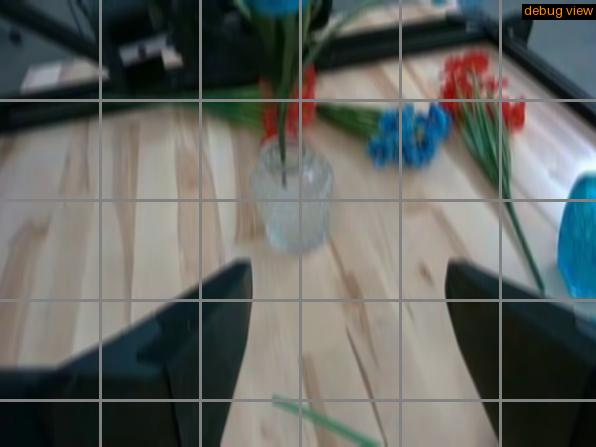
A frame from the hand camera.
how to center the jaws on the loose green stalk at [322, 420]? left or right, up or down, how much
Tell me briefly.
Shift it 0.9 cm to the left and 18.6 cm down.
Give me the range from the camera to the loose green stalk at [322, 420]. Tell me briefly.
Estimated at 29.4 cm.
